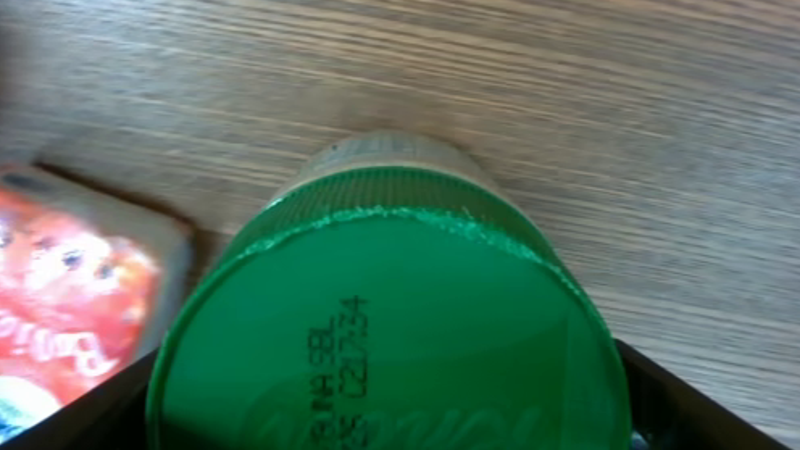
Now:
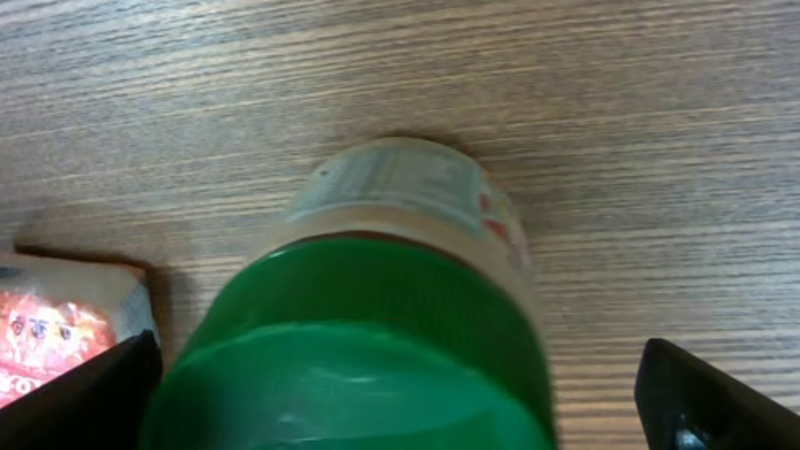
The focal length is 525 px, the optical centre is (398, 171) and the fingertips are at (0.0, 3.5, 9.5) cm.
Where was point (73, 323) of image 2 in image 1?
[118, 261]
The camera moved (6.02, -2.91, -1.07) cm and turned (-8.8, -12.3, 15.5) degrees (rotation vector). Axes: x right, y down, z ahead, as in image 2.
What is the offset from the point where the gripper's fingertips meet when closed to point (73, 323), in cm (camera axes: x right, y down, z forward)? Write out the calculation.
In image 1: (118, 261)
Lens distortion: small
Without the rotation = (118, 261) rotated by (8.8, 12.3, -15.5) degrees = (273, 226)
Disparity in x = 273 − 73 = 200 px
Pixels from centre = 273 − 398 = -125 px
Depth = (focal length × move right − pixels from centre × move ahead) / disparity = (525 × 6.02 − (-125) × (-1.07)) / 200 = (3160.5 − 133.75) / 200 = 3026.75 / 200 = 15.1 cm
Right of the camera = (x − centre x) × depth / focal length = (73 − 398) × 15.1 / 525 = -9.3 cm
Down from the camera = (y − centre y) × depth / focal length = (323 − 171) × 15.1 / 525 = 4.4 cm
Offset = (right, down, depth) − fingertips = (-9.3, 4.4, 15.1) − (0.0, 3.5, 9.5) = (-9.3, 0.9, 5.6) cm
Between the fingers? no
